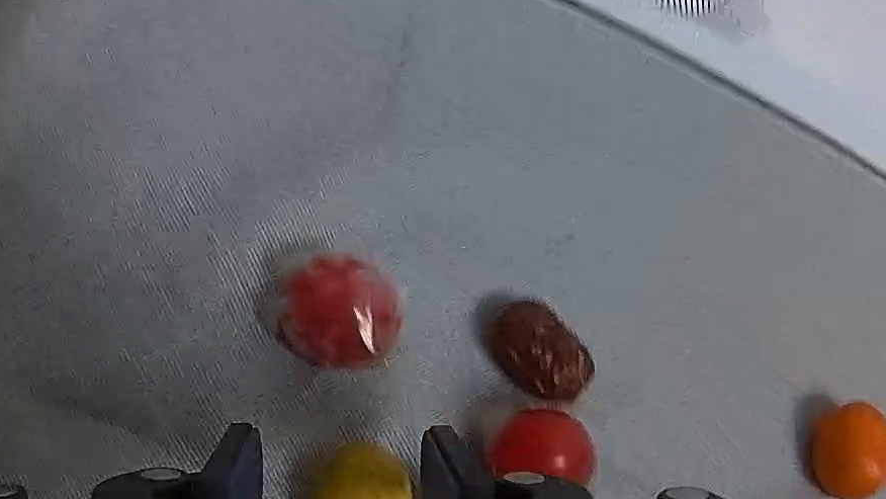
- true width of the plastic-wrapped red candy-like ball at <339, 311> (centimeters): 3.1
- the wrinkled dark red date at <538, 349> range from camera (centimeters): 20.7
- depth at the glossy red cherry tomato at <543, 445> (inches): 7.3
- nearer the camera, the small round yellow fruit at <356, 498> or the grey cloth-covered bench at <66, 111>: small round yellow fruit
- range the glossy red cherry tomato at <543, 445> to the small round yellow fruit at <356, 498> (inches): 2.0
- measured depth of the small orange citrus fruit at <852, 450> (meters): 0.222
